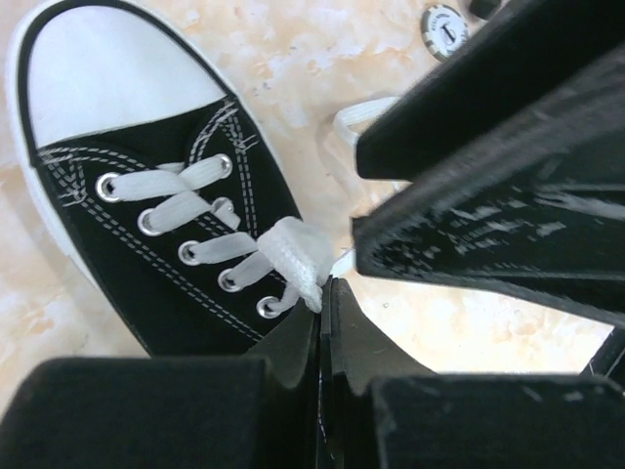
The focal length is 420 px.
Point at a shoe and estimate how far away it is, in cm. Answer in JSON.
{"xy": [164, 202], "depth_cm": 14.0}
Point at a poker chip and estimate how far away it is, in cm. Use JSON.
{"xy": [443, 23], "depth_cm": 27.2}
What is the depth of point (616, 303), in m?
0.078
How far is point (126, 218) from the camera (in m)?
0.142
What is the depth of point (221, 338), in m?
0.155
